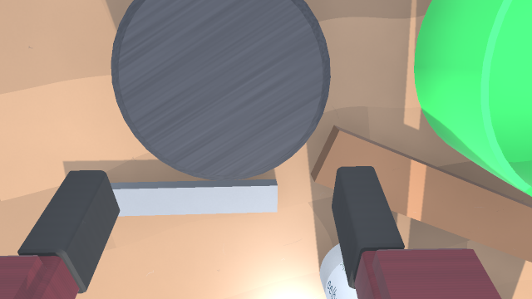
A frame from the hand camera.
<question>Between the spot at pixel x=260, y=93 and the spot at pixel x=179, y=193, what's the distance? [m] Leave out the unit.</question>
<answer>0.071</answer>
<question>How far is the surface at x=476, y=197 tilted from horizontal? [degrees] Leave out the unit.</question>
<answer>0</answer>
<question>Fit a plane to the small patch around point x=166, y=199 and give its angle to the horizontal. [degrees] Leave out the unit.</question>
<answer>0</answer>
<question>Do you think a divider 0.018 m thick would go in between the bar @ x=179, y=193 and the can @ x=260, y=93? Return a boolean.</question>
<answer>false</answer>
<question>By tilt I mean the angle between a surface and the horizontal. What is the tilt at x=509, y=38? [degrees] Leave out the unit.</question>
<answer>0</answer>
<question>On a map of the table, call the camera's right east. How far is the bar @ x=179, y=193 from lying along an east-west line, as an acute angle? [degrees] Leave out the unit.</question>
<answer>0</answer>
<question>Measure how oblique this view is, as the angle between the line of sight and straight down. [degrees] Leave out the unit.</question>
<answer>18</answer>
